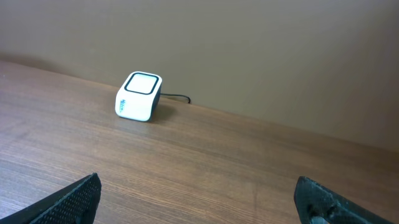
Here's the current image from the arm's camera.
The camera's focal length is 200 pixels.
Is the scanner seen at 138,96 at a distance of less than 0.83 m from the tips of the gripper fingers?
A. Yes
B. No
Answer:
A
